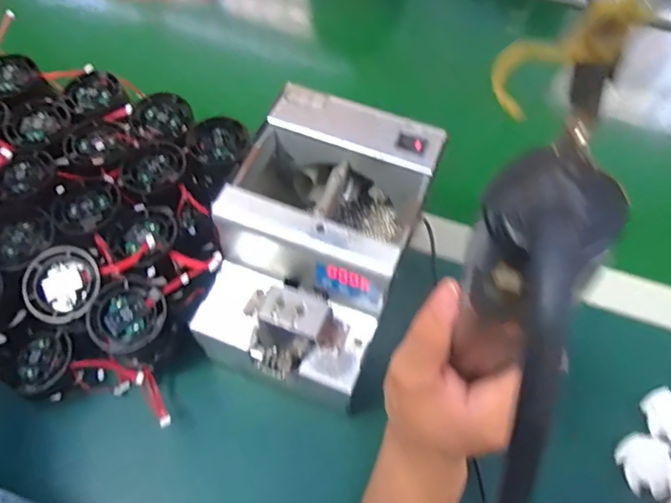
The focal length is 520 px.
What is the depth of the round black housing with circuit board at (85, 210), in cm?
41.2
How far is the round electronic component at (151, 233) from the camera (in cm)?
40.1
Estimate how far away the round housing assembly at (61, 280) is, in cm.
37.6
